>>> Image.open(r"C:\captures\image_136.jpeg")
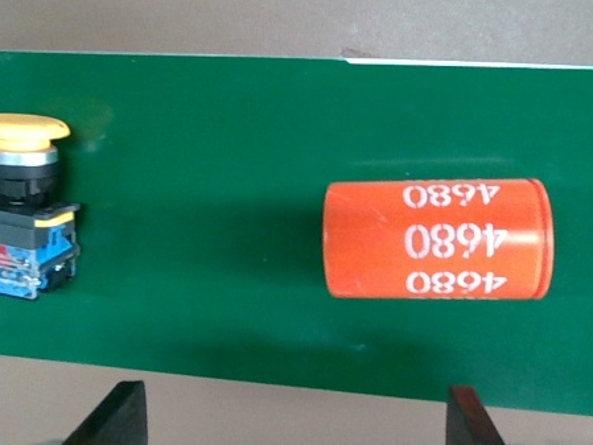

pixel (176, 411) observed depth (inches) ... 13.5
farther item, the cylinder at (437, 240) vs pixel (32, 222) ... pixel (32, 222)
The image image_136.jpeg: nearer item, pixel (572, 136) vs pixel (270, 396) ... pixel (572, 136)
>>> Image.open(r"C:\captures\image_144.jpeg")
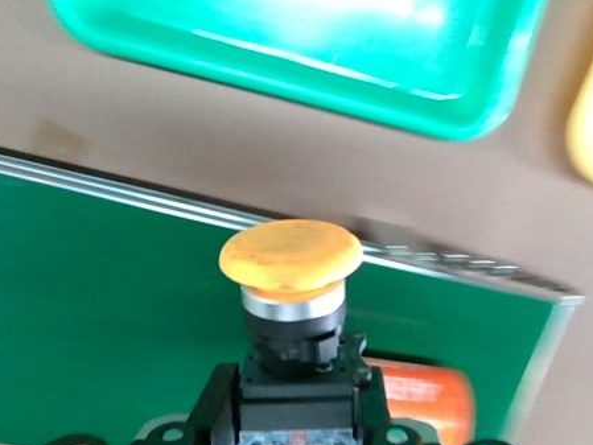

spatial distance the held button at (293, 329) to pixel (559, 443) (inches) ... 13.6
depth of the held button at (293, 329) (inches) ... 5.6
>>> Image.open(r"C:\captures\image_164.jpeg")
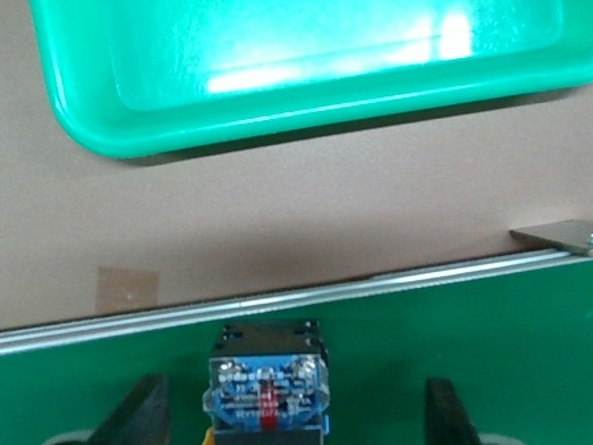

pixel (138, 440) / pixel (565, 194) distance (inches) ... 8.4
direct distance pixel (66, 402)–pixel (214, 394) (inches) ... 3.2
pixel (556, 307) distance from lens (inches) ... 6.9
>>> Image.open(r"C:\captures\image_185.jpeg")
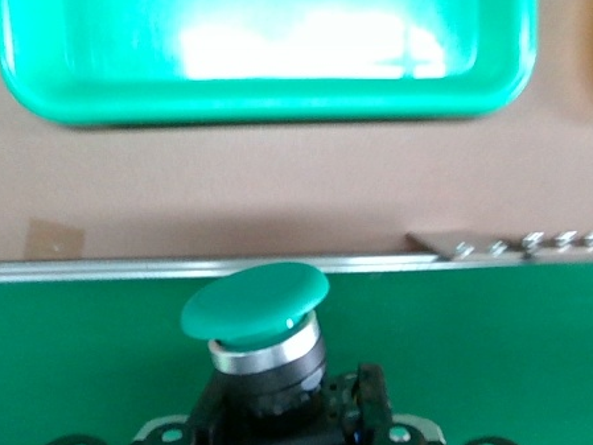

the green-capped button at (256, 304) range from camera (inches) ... 5.4
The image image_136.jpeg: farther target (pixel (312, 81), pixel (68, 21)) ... pixel (68, 21)
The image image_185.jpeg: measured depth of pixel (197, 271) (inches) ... 8.3
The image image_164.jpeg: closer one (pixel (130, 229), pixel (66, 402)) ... pixel (66, 402)
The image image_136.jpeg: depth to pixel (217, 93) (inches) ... 8.9
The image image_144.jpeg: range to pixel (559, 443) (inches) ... 15.1
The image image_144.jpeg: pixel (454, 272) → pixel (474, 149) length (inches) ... 3.6
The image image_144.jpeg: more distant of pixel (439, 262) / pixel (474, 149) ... pixel (474, 149)
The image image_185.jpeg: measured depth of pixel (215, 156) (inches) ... 10.7
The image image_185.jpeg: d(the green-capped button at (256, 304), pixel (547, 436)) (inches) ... 6.5
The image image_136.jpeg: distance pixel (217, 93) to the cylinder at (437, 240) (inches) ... 4.6
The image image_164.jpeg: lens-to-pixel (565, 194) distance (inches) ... 9.4
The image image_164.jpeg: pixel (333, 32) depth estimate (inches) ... 9.2
